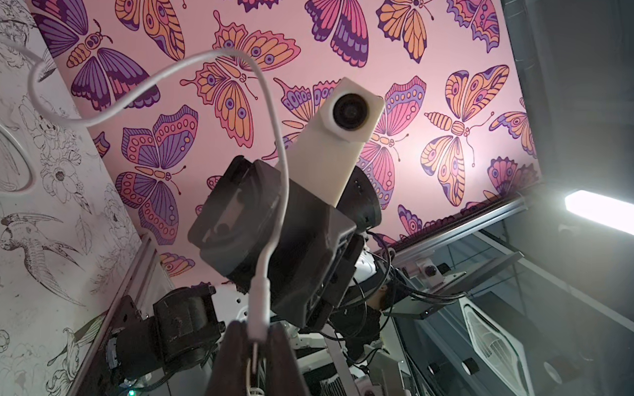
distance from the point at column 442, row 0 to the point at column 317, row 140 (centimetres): 64
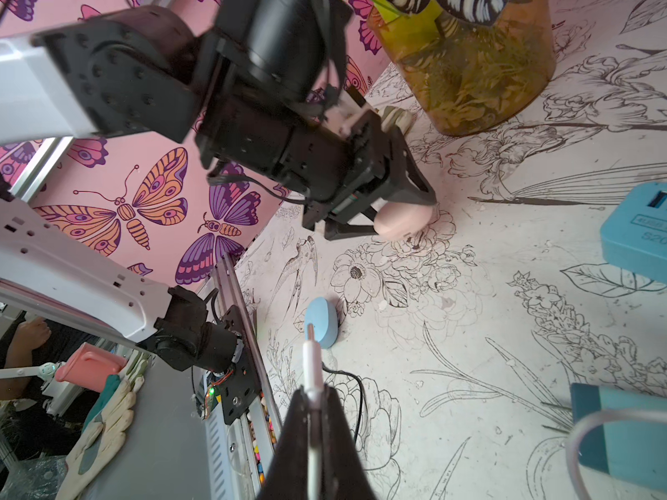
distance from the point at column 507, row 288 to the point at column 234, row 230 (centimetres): 61
